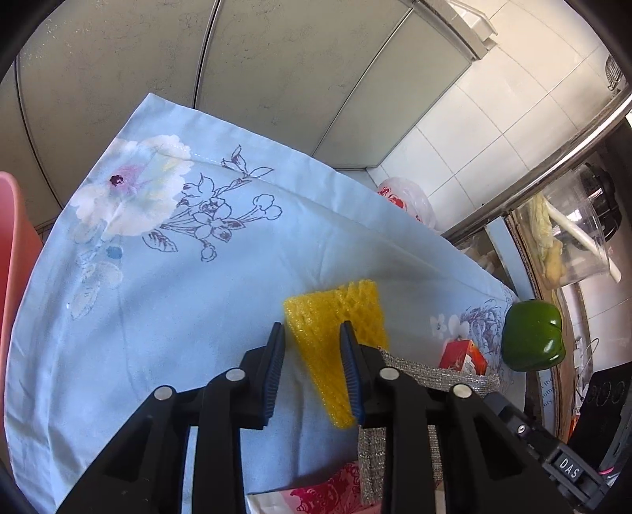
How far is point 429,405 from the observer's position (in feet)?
0.21

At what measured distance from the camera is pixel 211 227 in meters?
0.13

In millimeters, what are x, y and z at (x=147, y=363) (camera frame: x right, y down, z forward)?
(-82, 47, 92)

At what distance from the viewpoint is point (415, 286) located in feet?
0.59

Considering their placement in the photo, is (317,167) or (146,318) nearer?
(146,318)

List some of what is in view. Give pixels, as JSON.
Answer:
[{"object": "yellow foam net", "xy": [336, 339]}]

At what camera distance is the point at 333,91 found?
51.0 cm

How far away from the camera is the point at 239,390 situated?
0.231 feet

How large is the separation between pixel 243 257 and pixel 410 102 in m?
0.82

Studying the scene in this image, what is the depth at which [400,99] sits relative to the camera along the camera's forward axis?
603 mm

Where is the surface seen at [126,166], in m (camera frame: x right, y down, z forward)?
(-0.126, -0.068, 0.116)

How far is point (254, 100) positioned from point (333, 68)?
20.3cm

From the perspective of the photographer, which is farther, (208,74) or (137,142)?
(208,74)

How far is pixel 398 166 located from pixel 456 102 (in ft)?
1.24

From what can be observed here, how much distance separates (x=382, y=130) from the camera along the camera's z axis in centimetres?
74.8

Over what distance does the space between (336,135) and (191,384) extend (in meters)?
0.78

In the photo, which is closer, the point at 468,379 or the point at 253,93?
the point at 468,379

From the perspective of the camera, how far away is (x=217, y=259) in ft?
0.42
